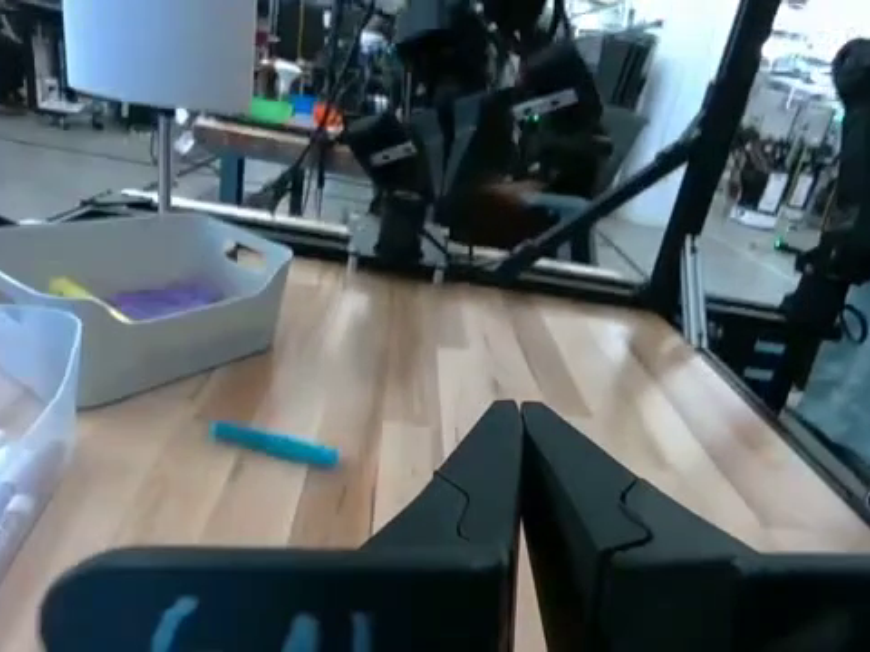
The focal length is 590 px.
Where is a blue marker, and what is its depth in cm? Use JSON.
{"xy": [274, 444], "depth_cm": 36.7}
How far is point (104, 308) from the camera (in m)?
0.345
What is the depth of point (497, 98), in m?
0.412
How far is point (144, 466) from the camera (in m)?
0.336
